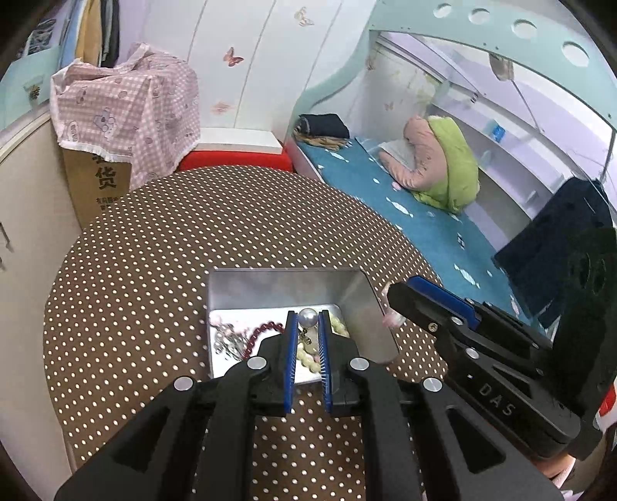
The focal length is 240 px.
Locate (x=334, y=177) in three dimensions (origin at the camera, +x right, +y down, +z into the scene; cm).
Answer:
(13.0, -41.7, 118.0)

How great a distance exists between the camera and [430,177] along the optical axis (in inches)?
49.68

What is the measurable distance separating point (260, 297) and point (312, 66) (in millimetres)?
1638

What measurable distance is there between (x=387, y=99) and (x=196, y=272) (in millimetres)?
1951

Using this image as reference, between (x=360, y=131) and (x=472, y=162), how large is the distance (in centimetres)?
91.0

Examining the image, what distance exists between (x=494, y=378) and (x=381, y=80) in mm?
1973

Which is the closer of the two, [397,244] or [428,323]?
[428,323]

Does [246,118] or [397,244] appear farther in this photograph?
[246,118]

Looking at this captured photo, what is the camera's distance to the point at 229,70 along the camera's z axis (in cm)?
106.7

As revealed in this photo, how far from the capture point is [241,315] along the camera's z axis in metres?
0.226

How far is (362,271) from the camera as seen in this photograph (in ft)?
0.748

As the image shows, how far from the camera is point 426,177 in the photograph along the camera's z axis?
1272 mm

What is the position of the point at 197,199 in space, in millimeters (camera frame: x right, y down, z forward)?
(-170, -90, 328)

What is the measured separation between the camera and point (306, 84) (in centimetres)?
130.4

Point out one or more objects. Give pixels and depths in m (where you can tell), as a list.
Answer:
- metal tin [285,278]: 0.206 m
- pearl earring [308,318]

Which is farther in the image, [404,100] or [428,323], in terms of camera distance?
[404,100]

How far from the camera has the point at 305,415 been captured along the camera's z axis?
0.181 metres

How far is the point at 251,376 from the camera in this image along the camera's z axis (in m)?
0.073
